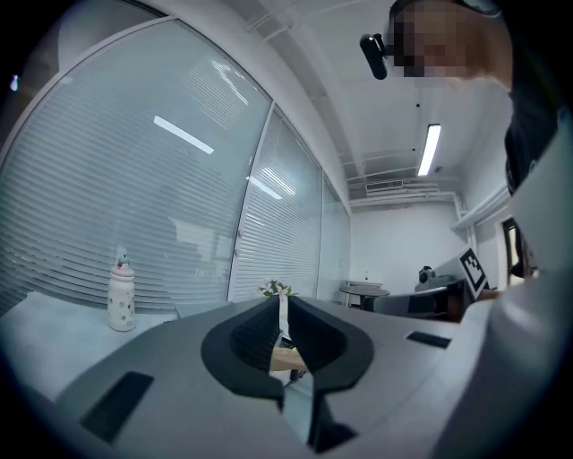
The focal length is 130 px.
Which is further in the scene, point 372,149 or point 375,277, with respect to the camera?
point 375,277

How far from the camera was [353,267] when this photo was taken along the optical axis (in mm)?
3216

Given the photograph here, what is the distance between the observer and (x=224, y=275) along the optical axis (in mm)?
589

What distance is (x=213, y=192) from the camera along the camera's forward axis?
56.5 cm

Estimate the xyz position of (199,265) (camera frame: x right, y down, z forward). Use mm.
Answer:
(-365, 152, 499)

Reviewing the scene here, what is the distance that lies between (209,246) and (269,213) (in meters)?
0.440

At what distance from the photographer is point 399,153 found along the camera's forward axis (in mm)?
2258

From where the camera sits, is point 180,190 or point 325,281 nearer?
point 180,190

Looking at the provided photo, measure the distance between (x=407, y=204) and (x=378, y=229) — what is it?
3.528ft

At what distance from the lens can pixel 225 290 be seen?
582 millimetres

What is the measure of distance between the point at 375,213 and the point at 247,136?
3.675 meters

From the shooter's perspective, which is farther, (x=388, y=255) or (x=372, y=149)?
(x=388, y=255)

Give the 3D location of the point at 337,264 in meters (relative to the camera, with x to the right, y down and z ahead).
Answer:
(0.884, 0.595, 2.204)

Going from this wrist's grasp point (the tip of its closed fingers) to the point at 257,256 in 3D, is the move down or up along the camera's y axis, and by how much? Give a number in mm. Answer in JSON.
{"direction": "down", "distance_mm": 107}

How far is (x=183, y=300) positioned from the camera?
42.7 centimetres

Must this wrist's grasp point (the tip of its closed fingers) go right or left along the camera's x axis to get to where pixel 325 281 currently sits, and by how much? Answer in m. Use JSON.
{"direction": "right", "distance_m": 0.500}

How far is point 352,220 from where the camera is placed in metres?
3.567

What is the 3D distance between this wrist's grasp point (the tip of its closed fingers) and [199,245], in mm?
543

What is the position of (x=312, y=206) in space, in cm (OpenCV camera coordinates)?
(27.7, -25.0, 144.5)

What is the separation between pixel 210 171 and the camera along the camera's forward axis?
0.551 metres

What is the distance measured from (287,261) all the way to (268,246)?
249 mm

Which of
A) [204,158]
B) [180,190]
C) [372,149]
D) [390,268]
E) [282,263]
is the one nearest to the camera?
[180,190]

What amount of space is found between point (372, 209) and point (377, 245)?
3.293ft

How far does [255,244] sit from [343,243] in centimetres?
226.3

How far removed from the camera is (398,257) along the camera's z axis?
269.3cm

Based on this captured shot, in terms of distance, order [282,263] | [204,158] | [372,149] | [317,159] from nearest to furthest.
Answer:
[204,158]
[282,263]
[317,159]
[372,149]

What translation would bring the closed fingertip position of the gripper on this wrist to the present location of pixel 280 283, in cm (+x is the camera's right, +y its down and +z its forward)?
(-3.7, 21.6, 53.2)
